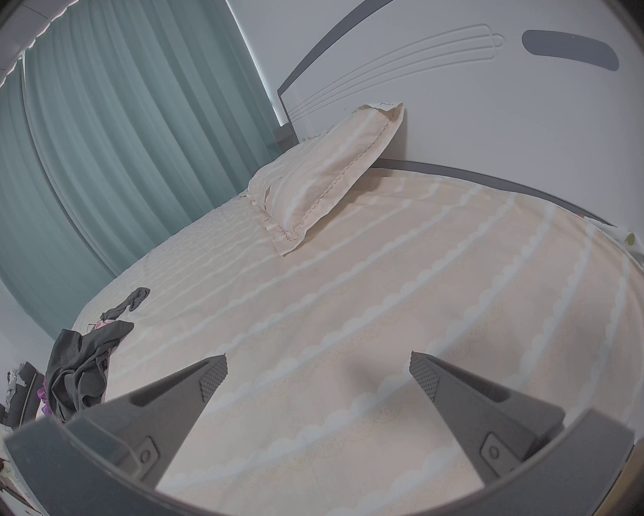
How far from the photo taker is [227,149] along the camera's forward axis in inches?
47.93

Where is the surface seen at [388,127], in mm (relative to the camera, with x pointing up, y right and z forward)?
(310, 161, 404)

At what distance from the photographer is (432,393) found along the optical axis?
0.071 metres

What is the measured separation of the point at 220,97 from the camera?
1.009 meters

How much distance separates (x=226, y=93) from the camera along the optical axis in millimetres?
1019

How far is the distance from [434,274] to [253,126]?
5.061ft

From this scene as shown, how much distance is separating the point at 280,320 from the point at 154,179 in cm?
149.5

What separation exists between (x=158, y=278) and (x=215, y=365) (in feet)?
2.280

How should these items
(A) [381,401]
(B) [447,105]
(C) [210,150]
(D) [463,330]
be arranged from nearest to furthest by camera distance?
(A) [381,401], (D) [463,330], (B) [447,105], (C) [210,150]

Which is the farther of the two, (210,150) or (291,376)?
(210,150)

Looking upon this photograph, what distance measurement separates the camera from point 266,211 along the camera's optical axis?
0.516 meters

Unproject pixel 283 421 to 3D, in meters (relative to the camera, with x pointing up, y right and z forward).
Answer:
(-0.157, -0.036, 0.152)

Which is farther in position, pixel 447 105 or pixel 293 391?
pixel 447 105

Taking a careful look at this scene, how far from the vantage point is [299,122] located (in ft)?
2.955

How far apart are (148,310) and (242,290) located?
34.2 cm

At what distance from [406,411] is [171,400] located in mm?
169

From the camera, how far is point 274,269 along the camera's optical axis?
1.145ft

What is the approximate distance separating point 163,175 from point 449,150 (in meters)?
1.576

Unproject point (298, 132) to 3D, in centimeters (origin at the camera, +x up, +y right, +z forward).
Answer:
(69.5, -12.7, 97.5)

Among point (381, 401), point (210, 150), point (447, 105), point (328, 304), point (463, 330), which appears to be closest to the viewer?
point (381, 401)

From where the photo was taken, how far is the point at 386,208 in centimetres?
38.5

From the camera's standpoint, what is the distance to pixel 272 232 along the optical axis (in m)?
0.460

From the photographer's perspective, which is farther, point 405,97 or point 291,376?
point 405,97
